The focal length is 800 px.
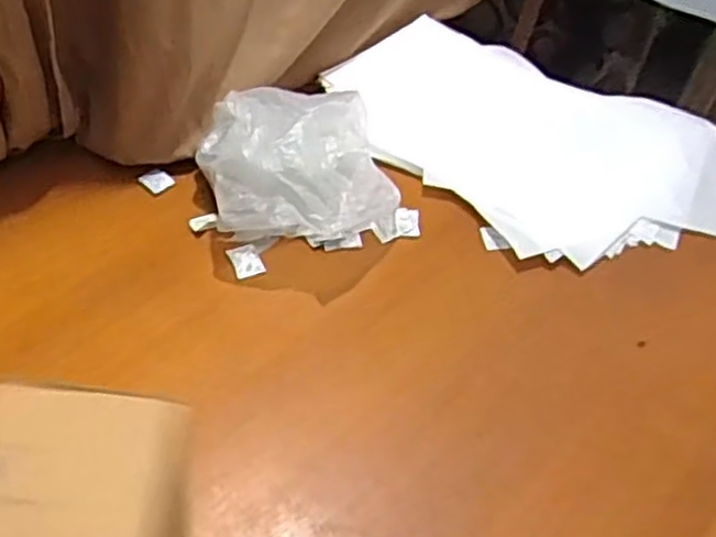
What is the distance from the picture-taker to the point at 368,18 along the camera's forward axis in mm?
1023

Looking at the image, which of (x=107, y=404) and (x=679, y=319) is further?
(x=679, y=319)

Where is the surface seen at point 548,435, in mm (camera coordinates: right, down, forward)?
(157, 140, 719)

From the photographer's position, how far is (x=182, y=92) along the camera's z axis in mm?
806

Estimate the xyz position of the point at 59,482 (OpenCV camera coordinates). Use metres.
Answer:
(-0.132, 0.095, 0.345)

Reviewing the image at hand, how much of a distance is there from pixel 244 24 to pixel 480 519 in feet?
1.745

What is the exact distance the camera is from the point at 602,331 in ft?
2.604

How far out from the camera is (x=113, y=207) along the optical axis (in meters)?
0.823

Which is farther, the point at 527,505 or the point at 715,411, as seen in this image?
the point at 715,411

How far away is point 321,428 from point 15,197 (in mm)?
413

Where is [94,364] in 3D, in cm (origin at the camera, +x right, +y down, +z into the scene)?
(-23.8, 8.7, 70.4)

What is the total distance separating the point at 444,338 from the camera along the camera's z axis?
2.514 feet

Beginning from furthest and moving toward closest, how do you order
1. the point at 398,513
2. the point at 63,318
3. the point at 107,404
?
the point at 63,318
the point at 398,513
the point at 107,404

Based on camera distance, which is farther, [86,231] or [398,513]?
[86,231]

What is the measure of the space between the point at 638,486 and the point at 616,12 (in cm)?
128.1

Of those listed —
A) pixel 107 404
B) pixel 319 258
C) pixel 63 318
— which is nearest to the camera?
pixel 107 404

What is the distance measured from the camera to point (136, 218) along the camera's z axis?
2.690 feet

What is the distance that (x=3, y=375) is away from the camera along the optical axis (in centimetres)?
68.2

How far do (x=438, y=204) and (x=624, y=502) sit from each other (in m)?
0.341

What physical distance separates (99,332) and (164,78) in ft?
0.859

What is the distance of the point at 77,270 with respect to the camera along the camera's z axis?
2.503 feet

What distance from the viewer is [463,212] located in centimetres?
86.1

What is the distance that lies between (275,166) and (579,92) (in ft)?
1.478
